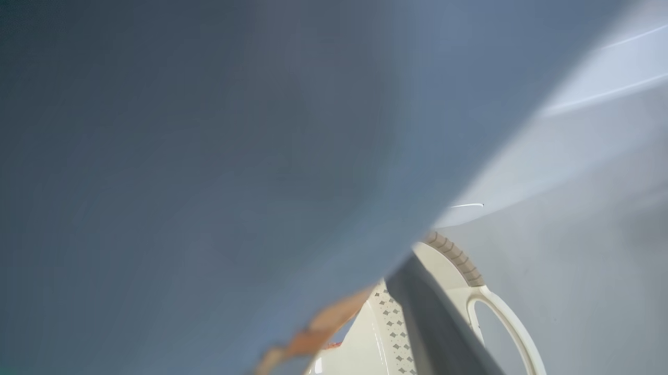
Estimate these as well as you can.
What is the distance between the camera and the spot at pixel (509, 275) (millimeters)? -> 389
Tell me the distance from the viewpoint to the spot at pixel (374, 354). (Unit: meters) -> 0.272
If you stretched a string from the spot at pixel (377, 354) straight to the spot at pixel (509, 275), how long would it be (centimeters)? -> 25.6
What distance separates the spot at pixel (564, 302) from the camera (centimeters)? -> 39.6
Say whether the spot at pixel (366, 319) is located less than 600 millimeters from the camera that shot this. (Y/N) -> Y
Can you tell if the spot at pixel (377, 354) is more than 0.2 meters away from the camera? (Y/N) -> Y
